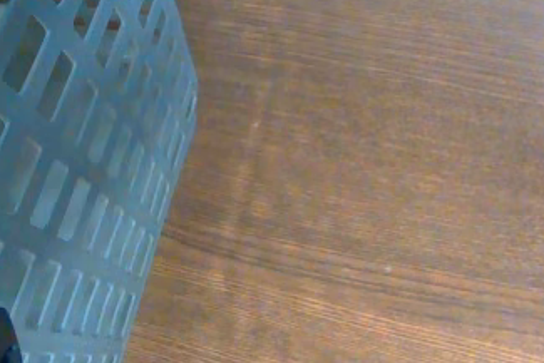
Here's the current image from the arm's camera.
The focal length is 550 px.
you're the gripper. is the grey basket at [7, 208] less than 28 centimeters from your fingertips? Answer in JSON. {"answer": true}
